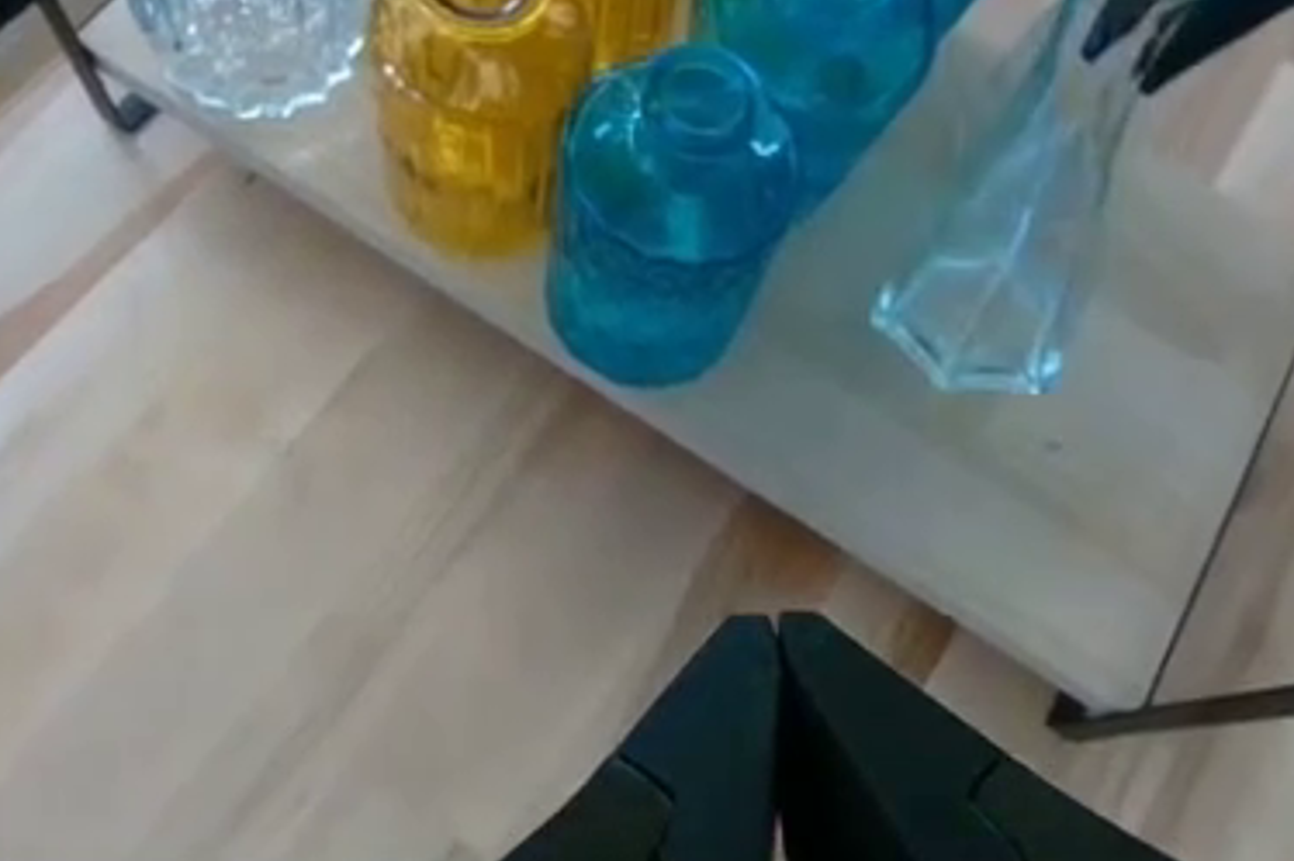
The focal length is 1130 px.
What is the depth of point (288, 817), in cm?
34.2
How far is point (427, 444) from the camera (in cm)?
38.4
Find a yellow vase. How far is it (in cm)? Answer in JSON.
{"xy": [479, 32], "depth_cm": 27.4}
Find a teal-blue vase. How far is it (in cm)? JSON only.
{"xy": [679, 153], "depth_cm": 26.6}
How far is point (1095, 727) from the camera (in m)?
0.37
